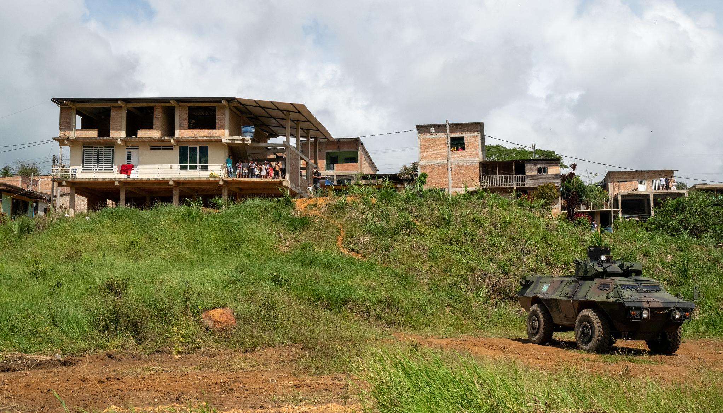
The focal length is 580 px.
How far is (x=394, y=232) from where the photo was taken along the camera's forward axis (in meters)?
21.1

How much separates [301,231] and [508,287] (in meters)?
7.97

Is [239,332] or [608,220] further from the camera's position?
[608,220]

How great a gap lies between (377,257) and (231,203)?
8452 mm

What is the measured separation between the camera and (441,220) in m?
21.9

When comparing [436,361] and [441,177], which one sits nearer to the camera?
[436,361]

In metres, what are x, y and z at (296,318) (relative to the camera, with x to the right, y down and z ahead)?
(-1.40, 2.42, 12.42)

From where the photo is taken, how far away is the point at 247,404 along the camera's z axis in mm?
6625

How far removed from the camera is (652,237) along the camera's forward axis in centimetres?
2333

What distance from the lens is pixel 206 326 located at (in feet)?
38.8

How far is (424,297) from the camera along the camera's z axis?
53.9 ft

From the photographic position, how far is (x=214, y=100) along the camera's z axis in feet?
99.2

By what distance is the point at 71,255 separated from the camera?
19344 millimetres

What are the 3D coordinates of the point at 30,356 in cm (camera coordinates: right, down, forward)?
(-553, 251, 964)

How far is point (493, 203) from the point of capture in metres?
23.1

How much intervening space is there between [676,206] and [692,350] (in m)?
22.8

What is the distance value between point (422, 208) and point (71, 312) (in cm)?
1411

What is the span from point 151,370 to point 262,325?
3151 mm

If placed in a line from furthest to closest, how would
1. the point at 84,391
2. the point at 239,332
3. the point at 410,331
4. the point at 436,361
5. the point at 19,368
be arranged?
the point at 410,331 > the point at 239,332 > the point at 19,368 > the point at 84,391 > the point at 436,361

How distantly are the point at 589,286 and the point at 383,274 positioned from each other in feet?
24.6

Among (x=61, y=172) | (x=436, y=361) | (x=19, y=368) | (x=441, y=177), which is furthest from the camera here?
(x=441, y=177)

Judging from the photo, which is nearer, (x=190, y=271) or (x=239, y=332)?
(x=239, y=332)

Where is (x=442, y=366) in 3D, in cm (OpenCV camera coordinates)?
(77, 152, 549)
